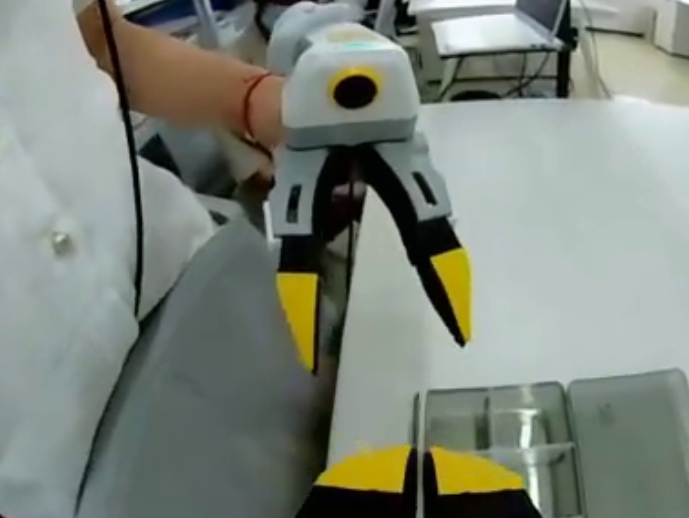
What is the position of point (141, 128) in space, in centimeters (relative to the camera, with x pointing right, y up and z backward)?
(-89.1, 55.0, -142.7)

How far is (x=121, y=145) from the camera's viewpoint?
230 mm

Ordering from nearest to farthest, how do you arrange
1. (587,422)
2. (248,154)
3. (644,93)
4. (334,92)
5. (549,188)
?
(334,92)
(587,422)
(549,188)
(248,154)
(644,93)

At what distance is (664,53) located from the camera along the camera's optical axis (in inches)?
106.50

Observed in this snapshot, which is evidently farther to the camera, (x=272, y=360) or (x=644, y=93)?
(x=644, y=93)

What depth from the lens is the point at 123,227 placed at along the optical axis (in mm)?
225

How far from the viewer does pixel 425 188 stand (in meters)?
0.213

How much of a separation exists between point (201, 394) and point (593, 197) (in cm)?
50.4

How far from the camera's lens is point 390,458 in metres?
0.097

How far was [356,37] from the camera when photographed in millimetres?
183

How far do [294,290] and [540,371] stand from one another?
0.239 metres

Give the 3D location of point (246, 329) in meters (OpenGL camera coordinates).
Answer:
(-0.085, -0.059, -0.322)

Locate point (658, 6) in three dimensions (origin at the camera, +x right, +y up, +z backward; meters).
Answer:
(3.376, 3.070, -2.603)

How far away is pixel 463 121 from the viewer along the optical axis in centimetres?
64.7

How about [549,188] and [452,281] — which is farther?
[549,188]

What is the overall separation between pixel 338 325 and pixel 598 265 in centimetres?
29.3

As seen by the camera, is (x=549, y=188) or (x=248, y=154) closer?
(x=549, y=188)

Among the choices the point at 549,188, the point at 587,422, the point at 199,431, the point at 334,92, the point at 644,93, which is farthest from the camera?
the point at 644,93

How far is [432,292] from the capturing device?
0.200 metres

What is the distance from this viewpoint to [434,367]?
0.333 metres

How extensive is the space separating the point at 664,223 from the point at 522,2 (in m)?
0.745

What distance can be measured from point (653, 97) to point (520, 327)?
2.953 meters

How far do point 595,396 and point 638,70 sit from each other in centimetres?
367.9
